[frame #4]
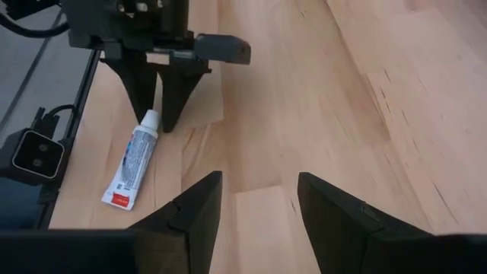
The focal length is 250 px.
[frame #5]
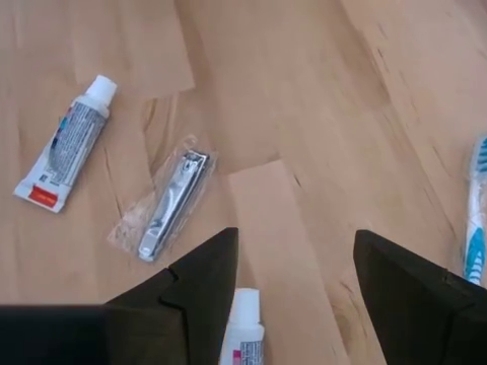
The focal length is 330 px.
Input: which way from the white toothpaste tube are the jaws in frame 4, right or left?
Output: Right
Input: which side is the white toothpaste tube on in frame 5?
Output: Left
